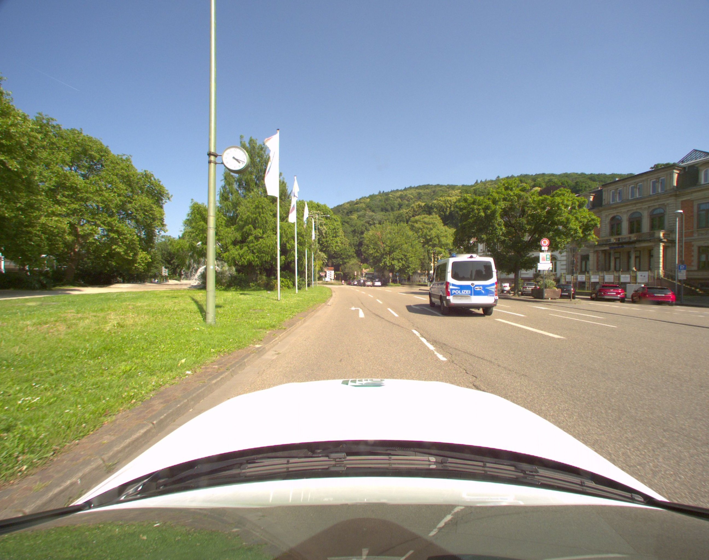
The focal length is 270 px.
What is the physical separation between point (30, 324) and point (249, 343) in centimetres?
474

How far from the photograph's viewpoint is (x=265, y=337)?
6.49 meters

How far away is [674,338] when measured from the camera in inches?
272

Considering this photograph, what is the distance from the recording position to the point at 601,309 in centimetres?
1350

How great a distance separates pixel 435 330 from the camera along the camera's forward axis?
25.0 ft

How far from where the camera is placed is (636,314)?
11.8 m

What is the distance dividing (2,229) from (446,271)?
30.4 meters

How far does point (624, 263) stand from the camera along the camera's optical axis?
31.3m

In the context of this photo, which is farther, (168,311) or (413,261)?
(413,261)

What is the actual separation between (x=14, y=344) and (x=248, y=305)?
24.7 feet

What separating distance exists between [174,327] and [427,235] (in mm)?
73690

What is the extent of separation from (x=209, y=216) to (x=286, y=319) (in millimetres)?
3930

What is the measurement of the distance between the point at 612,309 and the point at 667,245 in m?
23.8

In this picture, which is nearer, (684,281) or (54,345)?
(54,345)

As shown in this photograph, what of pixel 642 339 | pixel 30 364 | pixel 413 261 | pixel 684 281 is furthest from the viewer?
pixel 413 261

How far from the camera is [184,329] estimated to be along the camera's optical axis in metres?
6.50

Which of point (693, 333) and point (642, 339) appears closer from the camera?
point (642, 339)

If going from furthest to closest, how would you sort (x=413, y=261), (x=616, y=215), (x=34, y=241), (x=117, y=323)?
1. (x=413, y=261)
2. (x=616, y=215)
3. (x=34, y=241)
4. (x=117, y=323)

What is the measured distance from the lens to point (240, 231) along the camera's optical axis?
24856 mm

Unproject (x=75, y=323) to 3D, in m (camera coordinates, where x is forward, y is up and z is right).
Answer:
(5.96, -1.00, -6.38)

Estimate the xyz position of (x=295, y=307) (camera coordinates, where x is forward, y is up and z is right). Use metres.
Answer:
(12.26, -1.34, -2.95)

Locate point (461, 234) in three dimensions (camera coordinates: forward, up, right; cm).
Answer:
(2674, 438, 1027)

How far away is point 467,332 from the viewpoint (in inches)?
285
